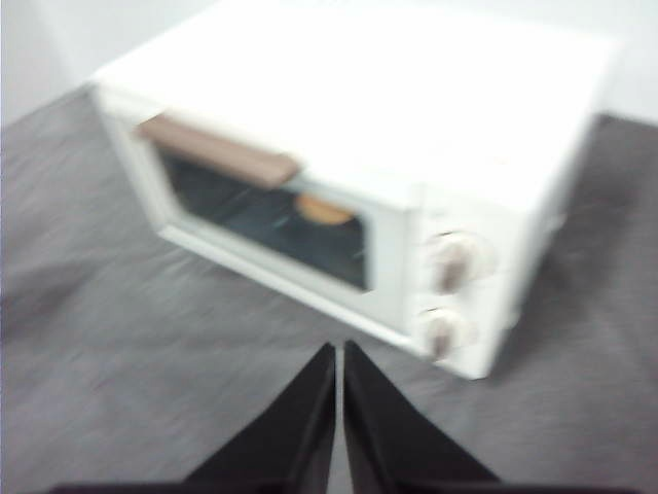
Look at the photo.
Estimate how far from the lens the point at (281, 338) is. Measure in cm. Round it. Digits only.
43
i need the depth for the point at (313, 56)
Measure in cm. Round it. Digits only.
36
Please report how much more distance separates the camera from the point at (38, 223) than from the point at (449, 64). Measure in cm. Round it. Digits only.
25
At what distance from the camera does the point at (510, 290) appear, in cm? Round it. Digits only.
29
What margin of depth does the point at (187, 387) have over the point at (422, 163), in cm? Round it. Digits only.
15
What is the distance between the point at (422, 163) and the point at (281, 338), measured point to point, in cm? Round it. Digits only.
24
